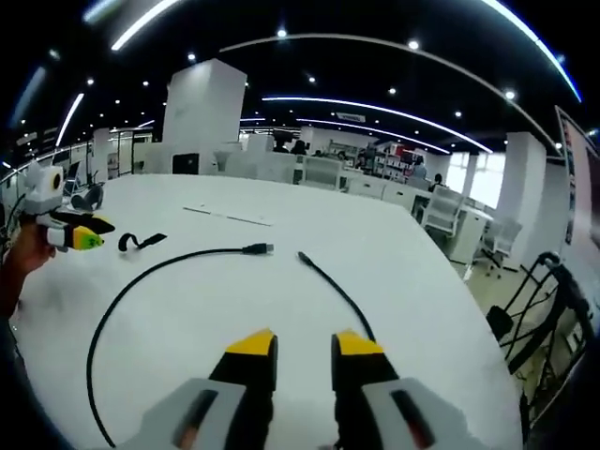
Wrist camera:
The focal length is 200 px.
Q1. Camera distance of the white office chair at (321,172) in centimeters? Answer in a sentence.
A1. The distance from the camera to the white office chair at (321,172) is 220 cm.

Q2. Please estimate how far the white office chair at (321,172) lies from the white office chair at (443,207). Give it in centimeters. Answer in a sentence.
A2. Measured in 3D, the distance from the white office chair at (321,172) to the white office chair at (443,207) is 155 cm.

